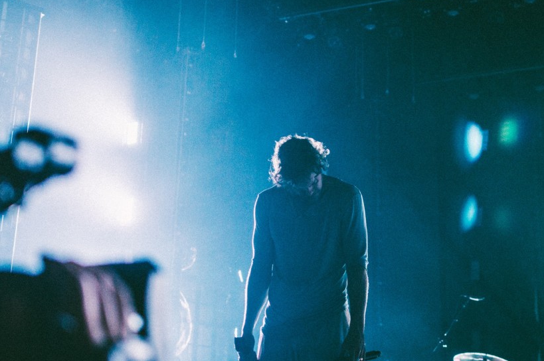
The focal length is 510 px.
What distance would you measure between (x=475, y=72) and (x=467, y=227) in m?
2.21

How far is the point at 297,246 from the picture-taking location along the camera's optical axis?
2.29 meters

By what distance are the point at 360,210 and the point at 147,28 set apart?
13.9 ft

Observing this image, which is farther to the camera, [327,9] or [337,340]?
[327,9]

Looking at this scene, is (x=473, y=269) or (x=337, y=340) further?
(x=473, y=269)

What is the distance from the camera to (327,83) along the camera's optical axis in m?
7.08

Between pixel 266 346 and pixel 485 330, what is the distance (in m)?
5.79

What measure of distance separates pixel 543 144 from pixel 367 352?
6.23 meters

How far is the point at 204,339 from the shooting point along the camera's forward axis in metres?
6.63

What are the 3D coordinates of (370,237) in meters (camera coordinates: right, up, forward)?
(1.39, -0.80, 7.10)

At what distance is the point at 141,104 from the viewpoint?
5997mm

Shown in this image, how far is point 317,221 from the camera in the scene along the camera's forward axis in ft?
7.56

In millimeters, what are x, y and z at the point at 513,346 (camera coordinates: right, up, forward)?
(3293, -2266, 6826)

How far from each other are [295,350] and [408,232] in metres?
5.25

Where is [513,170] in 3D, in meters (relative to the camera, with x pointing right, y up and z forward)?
(3.47, 0.14, 7.18)

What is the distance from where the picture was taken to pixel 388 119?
7.25 metres

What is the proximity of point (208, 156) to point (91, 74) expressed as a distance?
2.20m

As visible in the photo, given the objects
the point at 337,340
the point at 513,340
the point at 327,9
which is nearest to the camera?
the point at 337,340

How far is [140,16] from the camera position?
5566 millimetres

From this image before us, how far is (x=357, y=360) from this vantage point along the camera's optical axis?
207 centimetres

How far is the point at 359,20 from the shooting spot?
6325 mm

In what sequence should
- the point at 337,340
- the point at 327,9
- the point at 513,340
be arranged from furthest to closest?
the point at 513,340
the point at 327,9
the point at 337,340

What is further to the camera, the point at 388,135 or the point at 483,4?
the point at 388,135
